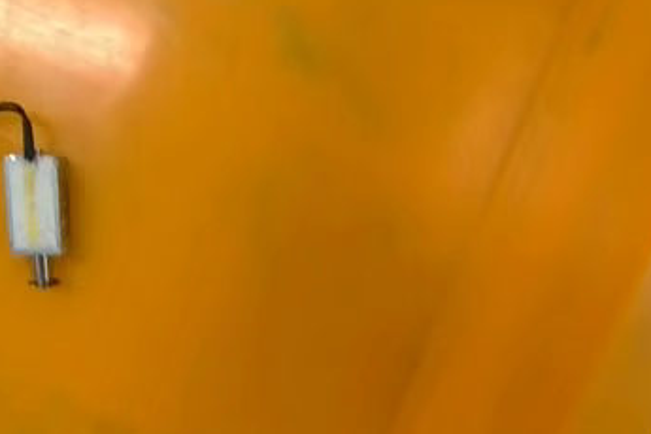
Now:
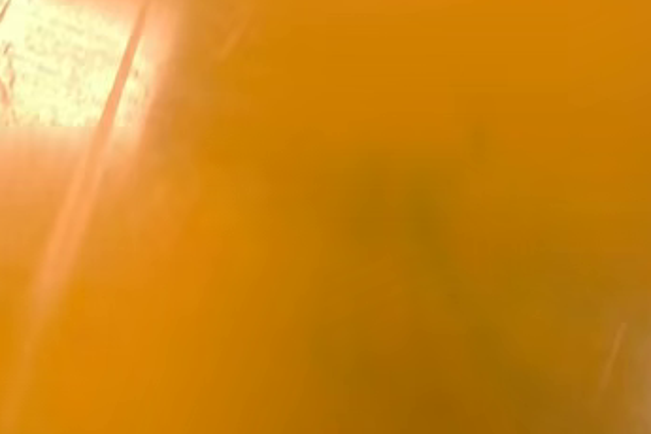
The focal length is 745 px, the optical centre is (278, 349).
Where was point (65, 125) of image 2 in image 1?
out of view
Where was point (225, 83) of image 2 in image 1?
out of view
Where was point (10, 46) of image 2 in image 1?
out of view
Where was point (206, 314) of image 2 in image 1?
out of view
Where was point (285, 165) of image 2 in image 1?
out of view
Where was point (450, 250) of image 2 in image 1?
out of view
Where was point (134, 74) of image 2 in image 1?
out of view
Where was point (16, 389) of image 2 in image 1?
out of view
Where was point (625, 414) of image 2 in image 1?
out of view
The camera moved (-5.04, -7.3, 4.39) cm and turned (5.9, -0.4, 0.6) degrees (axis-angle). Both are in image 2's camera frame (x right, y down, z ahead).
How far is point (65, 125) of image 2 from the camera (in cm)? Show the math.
Match in image 1: out of view, so can't triangulate
Depth by eye ≈ 10.8 cm
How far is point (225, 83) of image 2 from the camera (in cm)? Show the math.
Match in image 1: out of view, so can't triangulate
Depth by eye ≈ 10.8 cm
